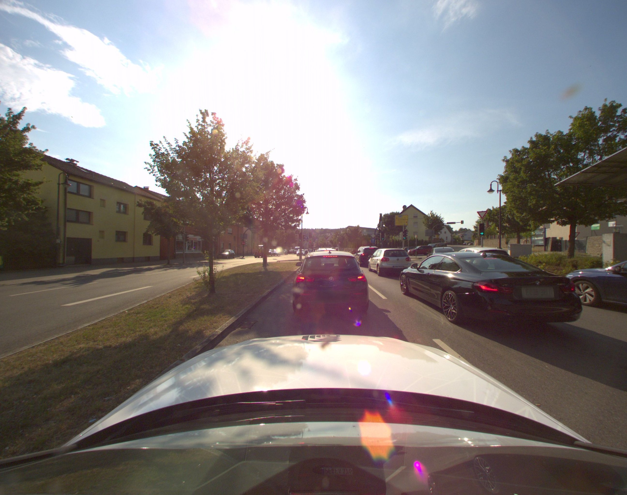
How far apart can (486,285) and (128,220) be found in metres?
29.5

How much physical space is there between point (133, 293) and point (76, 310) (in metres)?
2.03

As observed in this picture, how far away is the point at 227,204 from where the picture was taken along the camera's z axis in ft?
23.3

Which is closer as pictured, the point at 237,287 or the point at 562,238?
the point at 237,287

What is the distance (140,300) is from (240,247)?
49851 millimetres

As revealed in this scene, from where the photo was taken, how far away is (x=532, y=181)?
41.2ft

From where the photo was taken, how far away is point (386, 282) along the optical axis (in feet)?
32.7

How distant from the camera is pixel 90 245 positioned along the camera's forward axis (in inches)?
778

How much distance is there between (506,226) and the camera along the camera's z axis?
23735mm

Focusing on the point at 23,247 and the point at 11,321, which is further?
the point at 23,247

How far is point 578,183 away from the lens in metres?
10.1

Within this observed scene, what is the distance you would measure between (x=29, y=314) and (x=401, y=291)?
10.1 meters

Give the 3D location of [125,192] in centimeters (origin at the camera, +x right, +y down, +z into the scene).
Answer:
(-1897, -522, 2315)

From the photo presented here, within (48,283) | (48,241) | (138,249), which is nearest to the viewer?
(48,283)

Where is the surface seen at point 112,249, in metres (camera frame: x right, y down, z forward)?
(-19.06, 0.28, 21.79)

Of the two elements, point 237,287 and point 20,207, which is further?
point 20,207

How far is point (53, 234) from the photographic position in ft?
56.6

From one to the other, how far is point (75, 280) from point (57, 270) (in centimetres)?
668

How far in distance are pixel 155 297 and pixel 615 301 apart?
1151 centimetres

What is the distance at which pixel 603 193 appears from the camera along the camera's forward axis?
11.5m

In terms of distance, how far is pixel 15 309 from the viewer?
6.20 meters

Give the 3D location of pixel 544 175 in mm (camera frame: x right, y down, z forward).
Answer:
(12792, -3946, 13223)

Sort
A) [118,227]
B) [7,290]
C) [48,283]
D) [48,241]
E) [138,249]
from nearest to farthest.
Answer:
[7,290] < [48,283] < [48,241] < [118,227] < [138,249]
